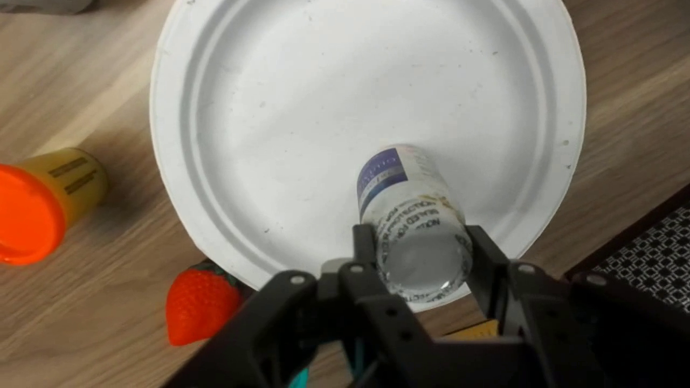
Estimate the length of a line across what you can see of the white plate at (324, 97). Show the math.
True size ≈ 21.6 cm
Edges: (153, 144), (582, 144)
Size in the image = 582 - 153 = 429 px
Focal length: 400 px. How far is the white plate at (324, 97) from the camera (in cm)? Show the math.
Distance = focal length * true size / size in the image = 400 * 21.6 / 429 = 20.1 cm
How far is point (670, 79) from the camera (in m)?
0.203
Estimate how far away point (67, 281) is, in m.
0.266
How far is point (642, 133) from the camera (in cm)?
21.4
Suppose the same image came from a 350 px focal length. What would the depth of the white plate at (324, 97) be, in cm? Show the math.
Distance = focal length * true size / size in the image = 350 * 21.6 / 429 = 17.6 cm
